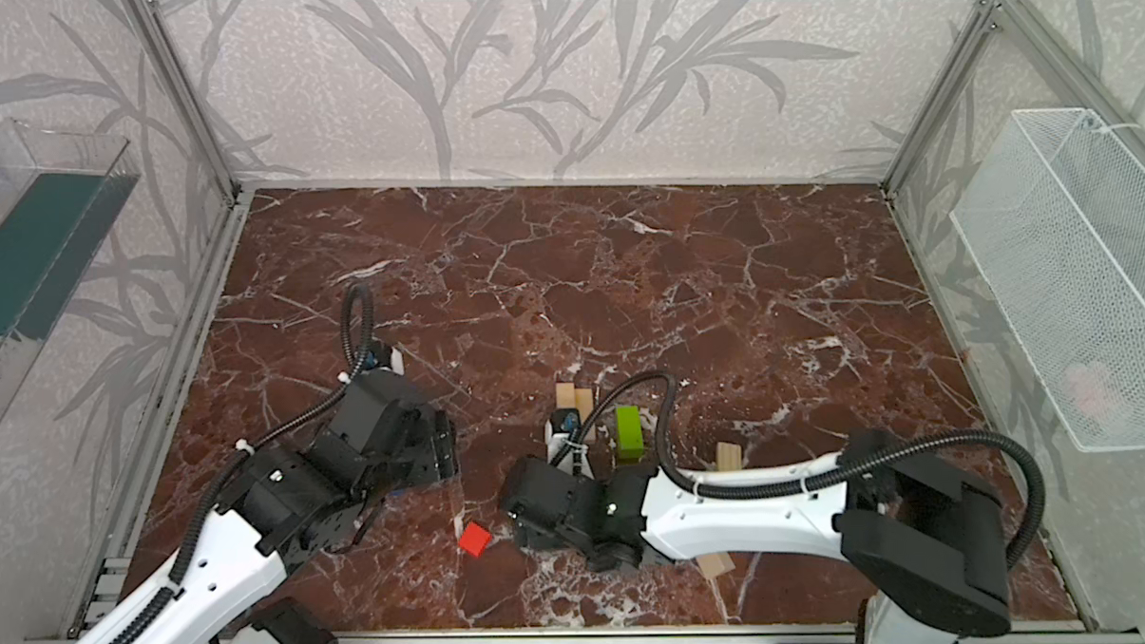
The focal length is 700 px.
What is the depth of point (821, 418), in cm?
96.9
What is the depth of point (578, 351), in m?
1.03
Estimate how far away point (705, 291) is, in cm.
110.0
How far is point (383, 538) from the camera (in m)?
0.86
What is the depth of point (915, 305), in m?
1.08
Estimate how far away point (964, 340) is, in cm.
109.3
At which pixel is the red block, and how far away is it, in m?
(474, 538), 0.849 m
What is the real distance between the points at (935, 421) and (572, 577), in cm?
54.4
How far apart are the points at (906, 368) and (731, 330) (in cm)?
25.1
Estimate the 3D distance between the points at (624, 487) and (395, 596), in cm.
36.2
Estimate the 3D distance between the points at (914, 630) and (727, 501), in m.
0.19
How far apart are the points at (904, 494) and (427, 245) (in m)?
0.80
